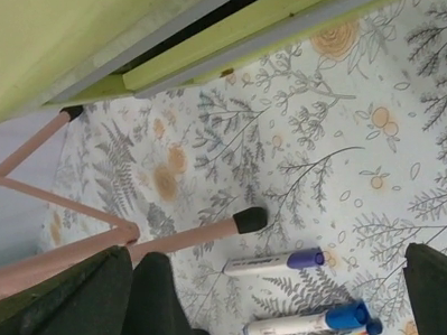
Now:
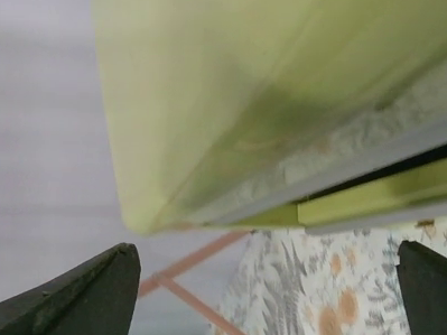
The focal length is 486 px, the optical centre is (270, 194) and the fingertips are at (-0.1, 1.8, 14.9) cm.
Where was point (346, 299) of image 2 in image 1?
[174, 154]
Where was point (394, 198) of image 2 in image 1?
[198, 53]
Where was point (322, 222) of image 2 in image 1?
[147, 84]
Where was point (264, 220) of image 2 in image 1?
[95, 93]
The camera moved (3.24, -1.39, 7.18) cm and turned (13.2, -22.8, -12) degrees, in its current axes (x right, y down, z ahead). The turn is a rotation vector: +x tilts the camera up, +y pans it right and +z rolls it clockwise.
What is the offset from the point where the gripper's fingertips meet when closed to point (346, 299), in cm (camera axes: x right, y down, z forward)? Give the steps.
In image 1: (174, 154)
Lens distortion: small
Without the rotation = (174, 154) rotated by (-13.2, 22.8, 12) degrees = (368, 269)
Shift in y = 269 - 299 = -30 px
Pixels from centre = 269 - 194 = 75 px
Depth = (focal length * move down - pixels from centre * move ahead) / shift = (486 * (-1.39) - 75 * 7.18) / (-30) = (-675.54 - 538.5) / (-30) = -1214.04 / (-30) = 40.5 cm
Right of the camera = (x - centre x) * depth / focal length = (346 - 270) * 40.5 / 486 = 6.3 cm
Down from the camera = (y - centre y) * depth / focal length = (299 - 194) * 40.5 / 486 = 8.8 cm
Offset = (right, down, depth) - fingertips = (6.3, 8.8, 40.5) - (-0.1, 1.8, 14.9) = (6.4, 7.0, 25.6) cm
If I closed now, would that point be between the fingertips? no
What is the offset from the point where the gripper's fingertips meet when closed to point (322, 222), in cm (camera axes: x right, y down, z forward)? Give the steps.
In image 1: (147, 84)
Lens distortion: small
Without the rotation = (147, 84) rotated by (-13.2, 22.8, 12) degrees = (357, 197)
Shift in x = 357 - 322 = 35 px
Pixels from centre = 357 - 270 = 87 px
Depth = (focal length * move right - pixels from centre * move ahead) / shift = (486 * 3.24 - 87 * 7.18) / 35 = (1574.64 - 624.66) / 35 = 949.98 / 35 = 27.1 cm
Right of the camera = (x - centre x) * depth / focal length = (322 - 270) * 27.1 / 486 = 2.9 cm
Down from the camera = (y - centre y) * depth / focal length = (222 - 194) * 27.1 / 486 = 1.6 cm
Offset = (right, down, depth) - fingertips = (2.9, 1.6, 27.1) - (-0.1, 1.8, 14.9) = (3.0, -0.2, 12.2) cm
If I closed now, would that point be between the fingertips? no
